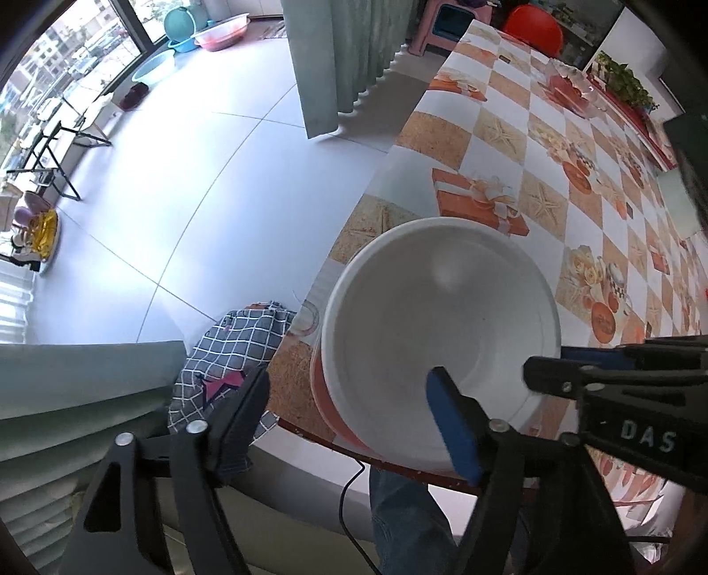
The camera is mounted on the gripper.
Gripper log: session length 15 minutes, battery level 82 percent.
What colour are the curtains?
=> The curtains are a greyish green.
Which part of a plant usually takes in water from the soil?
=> The roots
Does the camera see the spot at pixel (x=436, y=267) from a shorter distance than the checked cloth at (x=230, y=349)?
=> Yes.
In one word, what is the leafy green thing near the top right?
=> Plant
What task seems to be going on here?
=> Handling bowls on a table
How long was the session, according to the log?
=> 15 minutes
